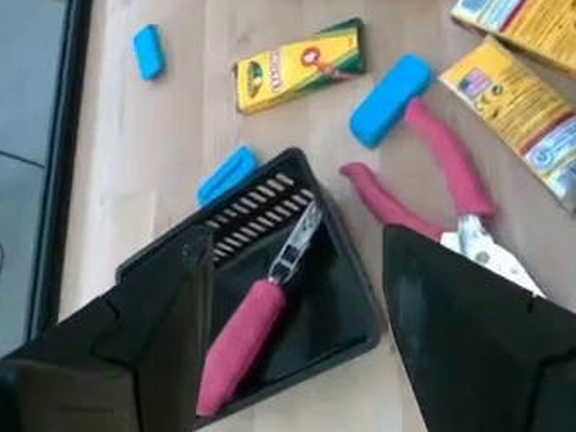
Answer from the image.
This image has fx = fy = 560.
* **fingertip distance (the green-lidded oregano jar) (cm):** not visible
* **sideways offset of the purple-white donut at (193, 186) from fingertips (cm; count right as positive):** no purple-white donut in view
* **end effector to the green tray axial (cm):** not in the image
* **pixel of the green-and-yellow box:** (301, 64)
